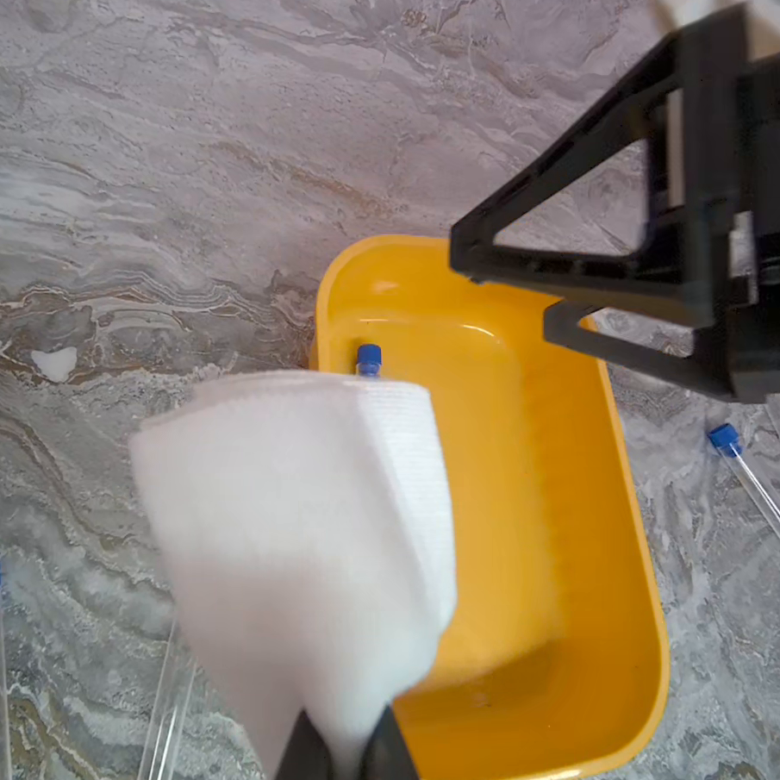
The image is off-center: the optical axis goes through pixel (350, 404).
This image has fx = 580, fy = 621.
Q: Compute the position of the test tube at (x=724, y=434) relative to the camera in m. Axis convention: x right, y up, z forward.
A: (0.264, -0.021, 0.405)
